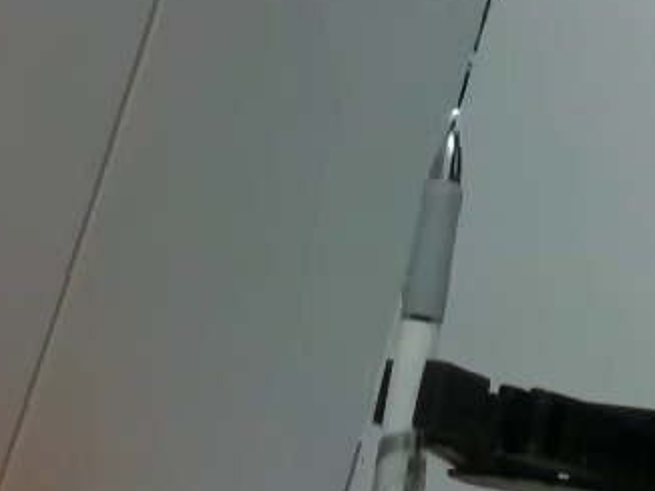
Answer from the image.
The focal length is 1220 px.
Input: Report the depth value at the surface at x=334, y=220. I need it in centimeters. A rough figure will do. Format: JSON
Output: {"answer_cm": 86}
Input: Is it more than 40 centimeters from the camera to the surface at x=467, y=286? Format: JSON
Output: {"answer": true}
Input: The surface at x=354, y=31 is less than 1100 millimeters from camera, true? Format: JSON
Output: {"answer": true}
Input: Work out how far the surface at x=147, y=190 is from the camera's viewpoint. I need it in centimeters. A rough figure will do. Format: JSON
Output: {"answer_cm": 67}
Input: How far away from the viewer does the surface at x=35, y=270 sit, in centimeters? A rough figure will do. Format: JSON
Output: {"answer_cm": 60}
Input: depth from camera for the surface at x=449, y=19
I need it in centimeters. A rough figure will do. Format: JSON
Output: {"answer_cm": 96}
